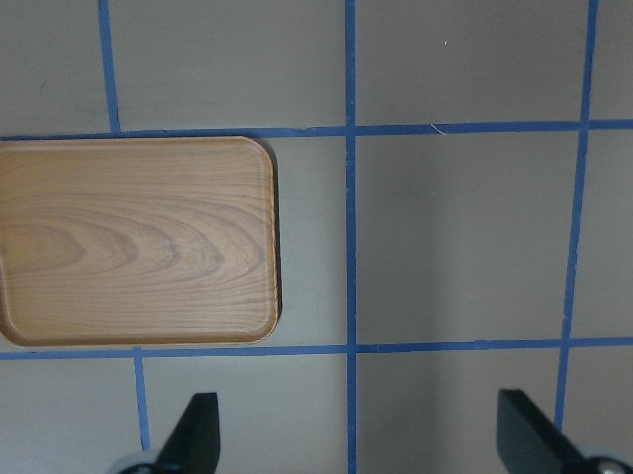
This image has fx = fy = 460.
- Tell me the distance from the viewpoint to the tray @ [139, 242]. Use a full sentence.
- Seen from the camera, the tray @ [139, 242] lies at a depth of 49.2 centimeters.
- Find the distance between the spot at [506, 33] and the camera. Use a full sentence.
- Measured from the camera, the spot at [506, 33] is 45.7 centimeters away.
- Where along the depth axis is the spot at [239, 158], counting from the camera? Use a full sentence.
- In this image, the depth of the spot at [239, 158] is roughly 47.7 centimeters.
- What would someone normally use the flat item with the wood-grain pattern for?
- It looks like a tray, which is normally used for carrying or holding things such as food and drinks.
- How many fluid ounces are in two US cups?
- 16 fluid ounces.
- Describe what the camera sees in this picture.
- The camera looks at a pale grey surface divided into sections by blue lines. A flat brown item with a wood-grain pattern and rounded corners lies at the left. Dark gripper parts show along the bottom edge.
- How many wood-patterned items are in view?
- Just one.
